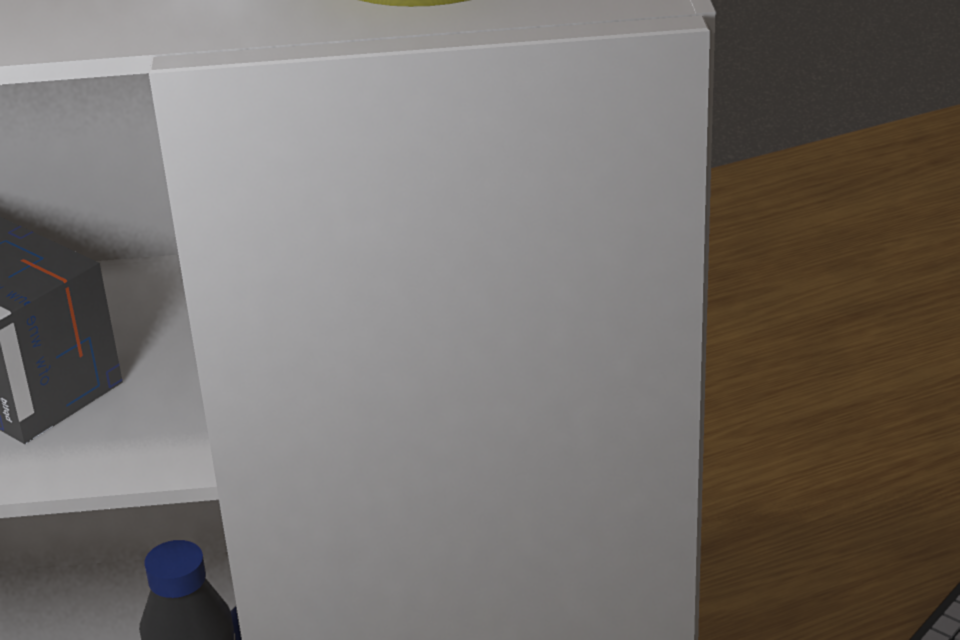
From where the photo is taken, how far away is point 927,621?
1.38 metres

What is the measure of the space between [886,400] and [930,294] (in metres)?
0.18

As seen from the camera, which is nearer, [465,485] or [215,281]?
[215,281]

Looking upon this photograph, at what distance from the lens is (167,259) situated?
1.02 metres

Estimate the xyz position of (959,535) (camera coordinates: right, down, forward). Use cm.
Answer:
(39.2, 17.6, 147.9)

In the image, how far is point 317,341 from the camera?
0.79m

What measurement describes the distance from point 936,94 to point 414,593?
2.93 meters

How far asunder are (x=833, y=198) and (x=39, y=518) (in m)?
1.07

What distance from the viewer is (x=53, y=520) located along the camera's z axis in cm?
112.9

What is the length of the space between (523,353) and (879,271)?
107.8 cm

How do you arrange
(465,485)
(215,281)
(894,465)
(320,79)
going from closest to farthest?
(320,79) → (215,281) → (465,485) → (894,465)

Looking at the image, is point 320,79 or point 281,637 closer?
point 320,79

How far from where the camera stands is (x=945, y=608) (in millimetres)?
1390

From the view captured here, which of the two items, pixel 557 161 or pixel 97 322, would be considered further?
pixel 97 322

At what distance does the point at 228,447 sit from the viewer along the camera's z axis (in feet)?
2.70

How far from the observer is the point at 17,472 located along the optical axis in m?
0.87

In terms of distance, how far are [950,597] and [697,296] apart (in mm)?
698

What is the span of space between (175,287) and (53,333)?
132 mm

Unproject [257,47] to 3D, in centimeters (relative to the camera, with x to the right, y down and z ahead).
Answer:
(-9.0, -11.0, 73.1)

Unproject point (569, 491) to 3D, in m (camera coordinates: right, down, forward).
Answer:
(0.042, 0.081, 0.852)

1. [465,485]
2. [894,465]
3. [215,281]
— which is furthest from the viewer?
[894,465]

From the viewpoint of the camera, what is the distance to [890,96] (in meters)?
3.60

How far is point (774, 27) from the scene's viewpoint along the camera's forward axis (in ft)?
12.76
